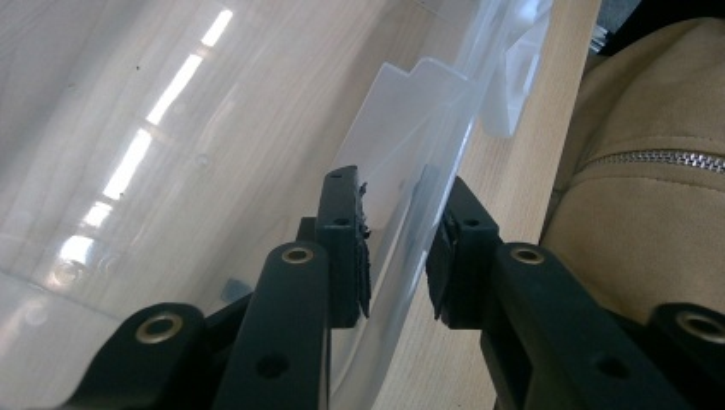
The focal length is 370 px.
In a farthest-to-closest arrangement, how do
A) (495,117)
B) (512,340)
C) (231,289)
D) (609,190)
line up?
1. (609,190)
2. (231,289)
3. (495,117)
4. (512,340)

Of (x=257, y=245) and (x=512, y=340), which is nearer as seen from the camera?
(x=512, y=340)

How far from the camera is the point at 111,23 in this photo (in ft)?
0.555

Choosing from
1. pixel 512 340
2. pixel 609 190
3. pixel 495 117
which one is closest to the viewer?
pixel 512 340

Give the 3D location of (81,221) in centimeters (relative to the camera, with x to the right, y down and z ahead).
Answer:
(-11.4, 0.6, 14.9)

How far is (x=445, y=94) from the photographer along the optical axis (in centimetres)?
7.9

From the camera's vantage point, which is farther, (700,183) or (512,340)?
(700,183)

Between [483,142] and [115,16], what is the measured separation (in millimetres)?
192

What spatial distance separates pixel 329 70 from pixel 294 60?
0.018m

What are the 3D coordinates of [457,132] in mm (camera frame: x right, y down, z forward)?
(19, -15, 75)

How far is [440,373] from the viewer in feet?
0.559

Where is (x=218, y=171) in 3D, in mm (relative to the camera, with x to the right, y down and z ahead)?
(-65, -15, 166)

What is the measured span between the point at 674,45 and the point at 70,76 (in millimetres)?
336

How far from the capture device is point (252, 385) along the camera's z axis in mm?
47

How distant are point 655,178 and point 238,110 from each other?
0.654 feet

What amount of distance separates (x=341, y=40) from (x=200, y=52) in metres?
0.070

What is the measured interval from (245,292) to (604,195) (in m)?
0.179

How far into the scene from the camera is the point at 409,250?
81 millimetres

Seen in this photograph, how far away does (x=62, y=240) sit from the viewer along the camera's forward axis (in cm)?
14.6

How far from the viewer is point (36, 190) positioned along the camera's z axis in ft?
0.483

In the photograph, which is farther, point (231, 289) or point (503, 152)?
point (503, 152)

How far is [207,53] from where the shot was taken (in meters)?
0.177

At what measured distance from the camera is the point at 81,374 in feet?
0.452
